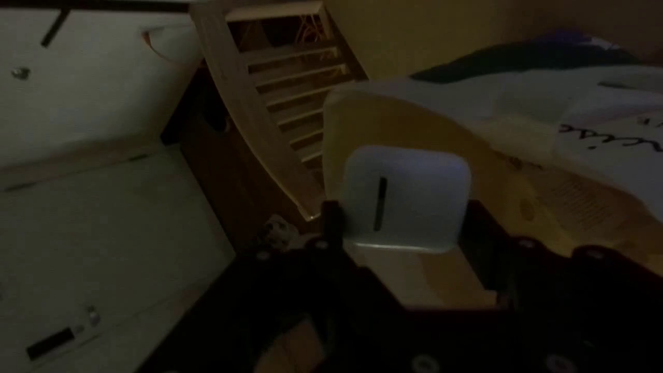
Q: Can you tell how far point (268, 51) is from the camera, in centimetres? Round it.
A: Approximately 72 centimetres.
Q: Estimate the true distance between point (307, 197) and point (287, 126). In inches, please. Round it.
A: The distance is about 7 inches.
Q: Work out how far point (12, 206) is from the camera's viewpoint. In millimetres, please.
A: Somewhere near 1833 millimetres.
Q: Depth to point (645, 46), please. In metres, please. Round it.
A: It's 0.40 metres away.
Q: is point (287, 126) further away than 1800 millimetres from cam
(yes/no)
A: No.
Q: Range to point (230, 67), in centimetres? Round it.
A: Looks like 66 centimetres.
